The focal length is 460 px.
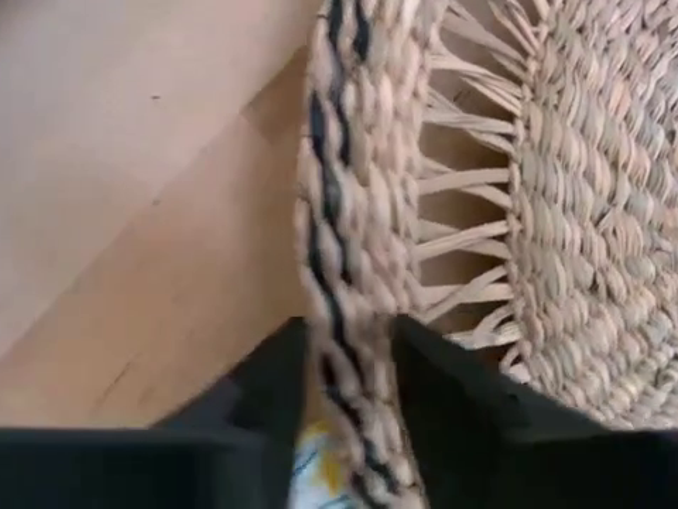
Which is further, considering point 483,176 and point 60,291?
point 483,176

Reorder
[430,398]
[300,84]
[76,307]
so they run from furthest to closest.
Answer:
[300,84]
[76,307]
[430,398]

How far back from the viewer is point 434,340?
0.297 feet

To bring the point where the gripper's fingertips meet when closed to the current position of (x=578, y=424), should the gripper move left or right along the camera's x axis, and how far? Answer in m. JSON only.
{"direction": "right", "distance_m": 0.028}

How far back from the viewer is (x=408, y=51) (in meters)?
0.104

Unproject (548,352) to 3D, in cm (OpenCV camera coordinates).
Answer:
(6.2, 2.9, 13.9)

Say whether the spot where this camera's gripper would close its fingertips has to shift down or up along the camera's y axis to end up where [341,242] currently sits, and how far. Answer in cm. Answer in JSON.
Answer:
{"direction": "up", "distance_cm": 2.3}

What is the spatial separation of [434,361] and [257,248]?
59 mm

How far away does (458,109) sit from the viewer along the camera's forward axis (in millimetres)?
124

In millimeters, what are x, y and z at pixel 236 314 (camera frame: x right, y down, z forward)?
(-27, 16, 118)

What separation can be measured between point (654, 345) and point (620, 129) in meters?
0.074

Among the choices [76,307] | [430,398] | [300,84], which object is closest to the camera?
[430,398]

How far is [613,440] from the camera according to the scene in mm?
41

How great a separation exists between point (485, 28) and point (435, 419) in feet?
0.338

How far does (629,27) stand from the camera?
141 mm

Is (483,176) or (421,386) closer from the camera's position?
(421,386)

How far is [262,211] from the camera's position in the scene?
120 millimetres

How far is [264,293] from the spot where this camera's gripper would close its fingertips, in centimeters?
2.8

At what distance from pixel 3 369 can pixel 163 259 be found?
1.64 inches

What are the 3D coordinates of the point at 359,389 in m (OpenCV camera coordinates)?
(0.004, 0.029, 0.100)

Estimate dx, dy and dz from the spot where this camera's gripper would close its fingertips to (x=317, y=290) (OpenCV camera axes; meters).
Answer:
(-0.008, -0.013, -0.013)

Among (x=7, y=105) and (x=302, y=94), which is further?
(x=302, y=94)

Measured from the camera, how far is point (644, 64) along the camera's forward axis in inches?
5.76

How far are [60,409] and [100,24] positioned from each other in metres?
0.088

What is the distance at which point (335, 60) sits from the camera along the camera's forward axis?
0.096 meters

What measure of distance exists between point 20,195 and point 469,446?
10.1cm

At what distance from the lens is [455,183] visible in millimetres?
123
